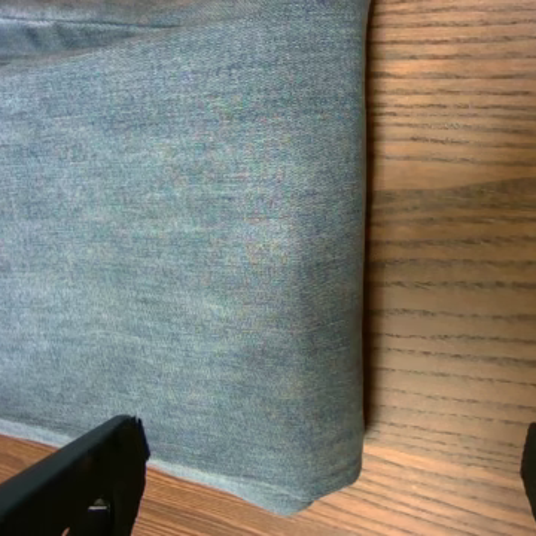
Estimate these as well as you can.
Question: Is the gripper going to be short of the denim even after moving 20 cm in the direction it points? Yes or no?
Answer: No.

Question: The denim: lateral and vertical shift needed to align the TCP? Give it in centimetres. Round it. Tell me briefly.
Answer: Correction is 8 cm left and 4 cm up.

